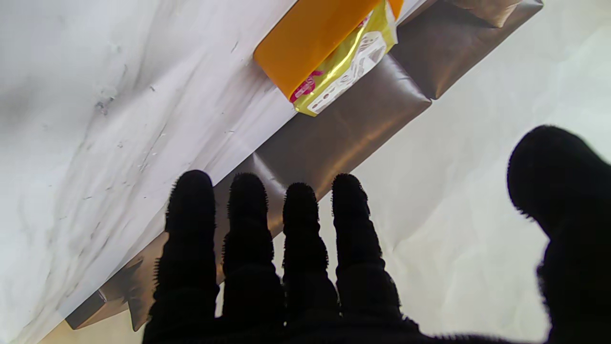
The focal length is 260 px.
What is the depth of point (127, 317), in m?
0.56
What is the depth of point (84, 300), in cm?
56.0
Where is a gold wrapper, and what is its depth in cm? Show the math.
Pixel: (361, 50)
Edges: (302, 112), (394, 16)
Apparent size = √((394 - 302)² + (112 - 16)²) = 133 px
Physical size ≈ 13.4 cm
Depth = focal length · physical size / apparent size = 260 · 13.4 / 133 = 26.2 cm
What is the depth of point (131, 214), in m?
0.37
